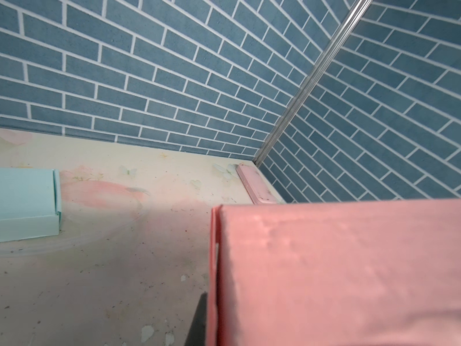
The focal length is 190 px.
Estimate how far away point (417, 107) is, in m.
0.556
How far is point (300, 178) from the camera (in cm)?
83.0
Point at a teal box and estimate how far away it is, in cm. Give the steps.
Position in the image: (1, 203)
Edge pixels: (3, 167), (3, 241)
Span in pixels = 241 − 167 = 74 px
True span ≈ 11.4 cm
Depth = focal length × true span ÷ span in pixels = 190 × 11.4 ÷ 74 = 29.3 cm
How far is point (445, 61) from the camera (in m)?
0.517
